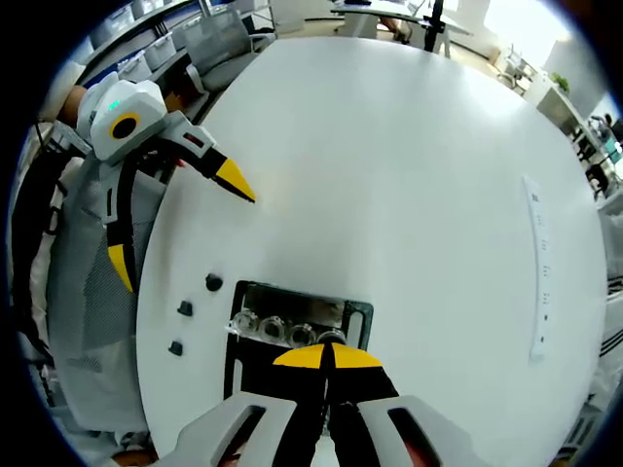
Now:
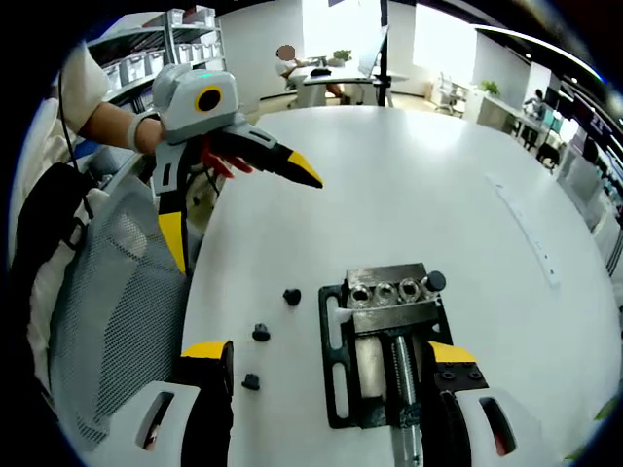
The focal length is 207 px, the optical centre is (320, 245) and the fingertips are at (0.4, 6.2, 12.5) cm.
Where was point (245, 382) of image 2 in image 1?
[171, 348]
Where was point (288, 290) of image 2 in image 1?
[210, 276]
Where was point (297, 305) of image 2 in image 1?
[217, 292]
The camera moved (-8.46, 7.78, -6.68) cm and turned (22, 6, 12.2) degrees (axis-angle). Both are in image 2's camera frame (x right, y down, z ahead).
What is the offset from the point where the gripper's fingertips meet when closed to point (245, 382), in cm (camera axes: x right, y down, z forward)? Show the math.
In image 1: (171, 348)
Lens distortion: too large to triangulate
Depth ≈ 15.8 cm
Right of the camera ≈ -7.2 cm
Down from the camera ≈ 13.2 cm
From the fingertips = (right, down, depth) - fingertips = (-7.2, 13.2, 15.8) - (0.4, 6.2, 12.5) = (-7.6, 7.0, 3.3) cm
Between the fingers? no
